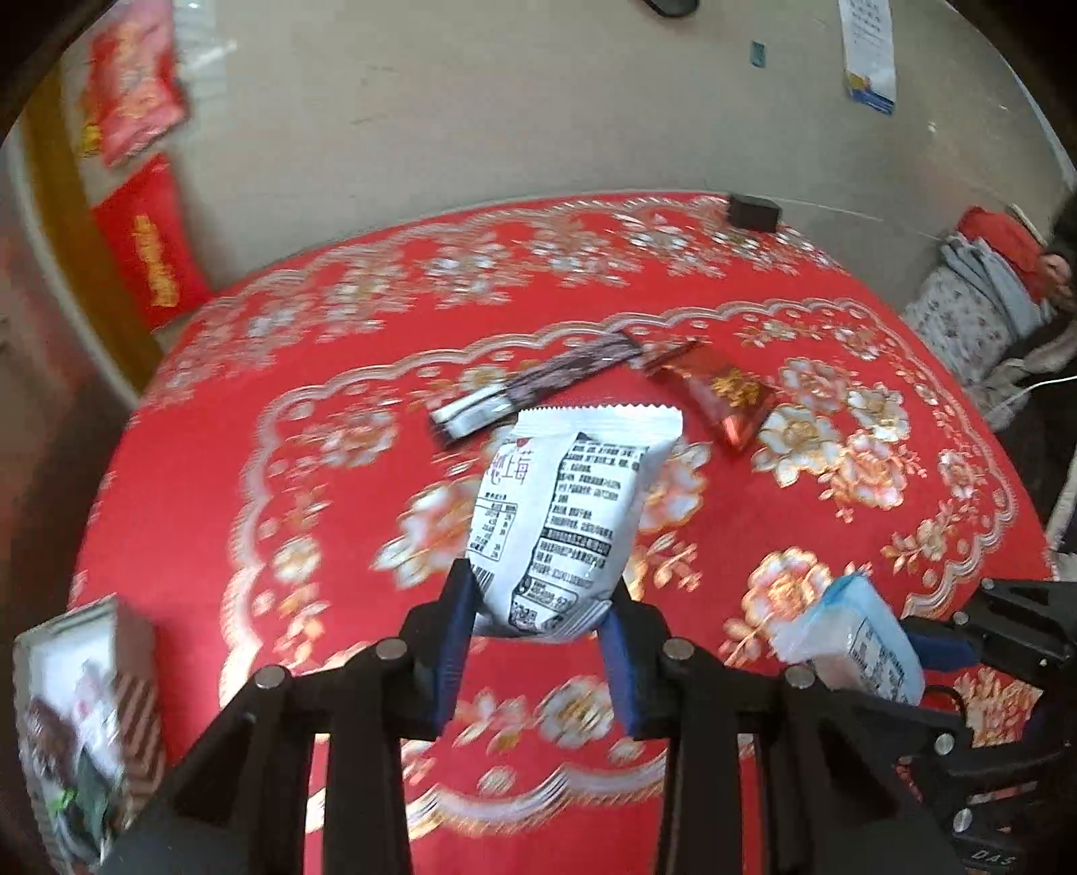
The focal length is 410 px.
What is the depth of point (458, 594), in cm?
9.9
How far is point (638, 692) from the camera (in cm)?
6.9
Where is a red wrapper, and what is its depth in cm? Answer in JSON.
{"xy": [734, 402], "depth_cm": 20.1}
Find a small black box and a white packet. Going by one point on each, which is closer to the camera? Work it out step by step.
Small black box: at (757, 214), depth: about 38.3 cm
White packet: at (559, 505), depth: about 10.2 cm
Depths: 10.2 < 38.3
Closer to the camera: white packet
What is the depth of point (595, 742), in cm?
13.2
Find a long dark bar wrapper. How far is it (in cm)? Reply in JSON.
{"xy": [469, 414], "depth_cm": 22.4}
